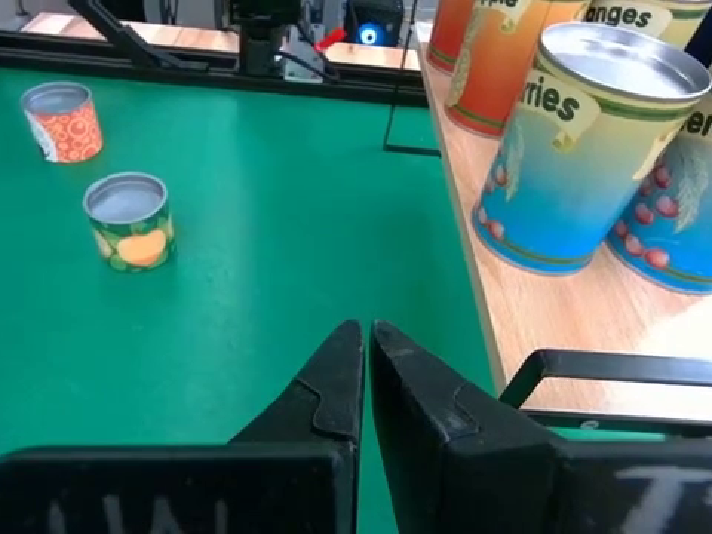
> At what distance from the camera does the point at 373,466 appear? Reply in plain English.
Seen from the camera, the point at 373,466 lies at a depth of 317mm.
> From the camera, how far is the point at 40,297? Reply in plain English.
The z-distance from the camera to the point at 40,297 is 364mm.
> How far does the point at 694,71 lie from the point of view of this shot? Reply in plain English.
From the lens, the point at 694,71 is about 202mm away.
> What's the spatial distance between the point at 88,37 and the point at 533,309? Reply in plain English.
distance from the point at 88,37 to the point at 533,309 is roughly 685mm
